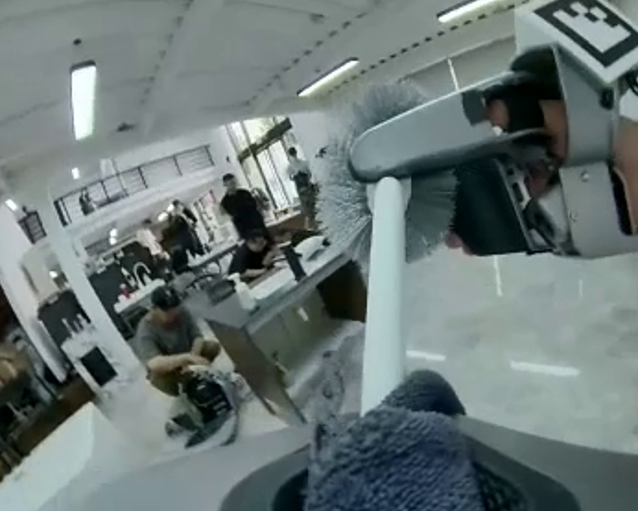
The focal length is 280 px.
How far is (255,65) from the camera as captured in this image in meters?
3.577

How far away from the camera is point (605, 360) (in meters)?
0.832

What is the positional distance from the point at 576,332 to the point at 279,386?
1.623m

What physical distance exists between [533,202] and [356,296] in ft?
5.319

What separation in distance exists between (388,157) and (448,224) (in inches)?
2.40

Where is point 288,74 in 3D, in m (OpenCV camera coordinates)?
(-0.619, -2.945, 4.277)

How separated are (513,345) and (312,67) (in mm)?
4760

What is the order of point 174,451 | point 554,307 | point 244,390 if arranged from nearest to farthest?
point 554,307
point 174,451
point 244,390

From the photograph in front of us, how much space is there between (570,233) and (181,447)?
228.3 cm

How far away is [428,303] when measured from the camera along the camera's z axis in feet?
6.698

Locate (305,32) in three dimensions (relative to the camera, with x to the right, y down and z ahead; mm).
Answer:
(-320, -2782, 3073)

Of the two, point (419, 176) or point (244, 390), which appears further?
point (244, 390)

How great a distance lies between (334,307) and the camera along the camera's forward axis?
6.288 feet

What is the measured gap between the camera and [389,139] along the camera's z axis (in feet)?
0.465

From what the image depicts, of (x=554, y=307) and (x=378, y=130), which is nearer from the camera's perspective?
(x=378, y=130)

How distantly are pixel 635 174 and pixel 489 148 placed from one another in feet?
0.301

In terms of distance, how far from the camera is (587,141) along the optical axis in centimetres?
8.9

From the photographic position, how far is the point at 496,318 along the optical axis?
4.998 feet

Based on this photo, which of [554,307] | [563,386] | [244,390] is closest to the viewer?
[563,386]

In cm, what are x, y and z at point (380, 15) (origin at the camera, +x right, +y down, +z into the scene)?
(60.1, -313.6, 296.4)

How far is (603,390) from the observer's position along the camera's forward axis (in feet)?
2.392

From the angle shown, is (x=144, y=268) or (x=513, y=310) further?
(x=144, y=268)

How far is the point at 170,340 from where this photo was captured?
1.915m
